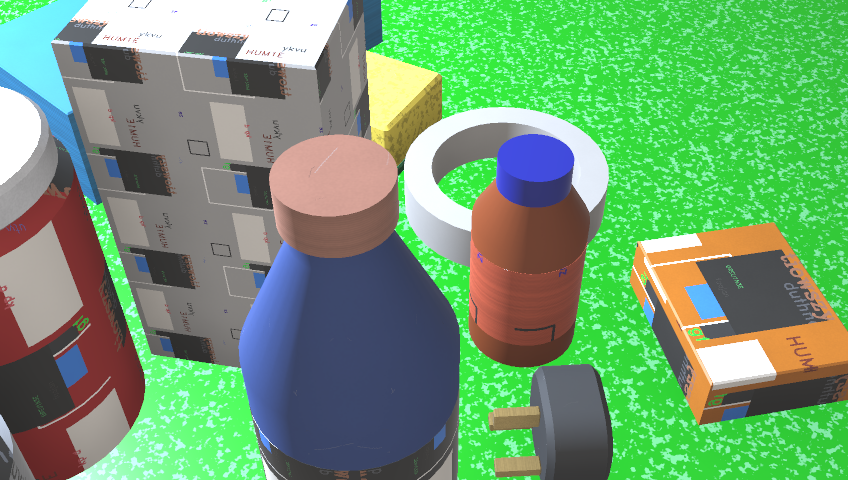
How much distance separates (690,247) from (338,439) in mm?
246

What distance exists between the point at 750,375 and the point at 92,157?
0.883ft

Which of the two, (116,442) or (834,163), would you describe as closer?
(116,442)

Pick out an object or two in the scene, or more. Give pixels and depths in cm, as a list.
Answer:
- plug (561, 426): 35.4 cm

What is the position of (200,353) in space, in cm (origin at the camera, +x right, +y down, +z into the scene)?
(-9.9, 5.0, 42.3)

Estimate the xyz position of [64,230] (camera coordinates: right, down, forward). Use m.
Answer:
(-0.122, -0.003, 0.323)

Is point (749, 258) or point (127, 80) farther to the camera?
point (749, 258)

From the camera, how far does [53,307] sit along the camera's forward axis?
32.9 cm

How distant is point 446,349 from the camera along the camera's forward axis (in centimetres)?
25.3

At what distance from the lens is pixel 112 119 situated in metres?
0.34

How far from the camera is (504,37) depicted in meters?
0.62

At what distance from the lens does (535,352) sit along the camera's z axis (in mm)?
417

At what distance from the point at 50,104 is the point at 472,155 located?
22.0cm

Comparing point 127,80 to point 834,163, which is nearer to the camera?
point 127,80

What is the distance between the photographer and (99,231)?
492 mm

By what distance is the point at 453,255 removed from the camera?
470 millimetres

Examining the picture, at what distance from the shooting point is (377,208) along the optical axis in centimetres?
21.6

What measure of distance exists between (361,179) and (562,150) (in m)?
0.17
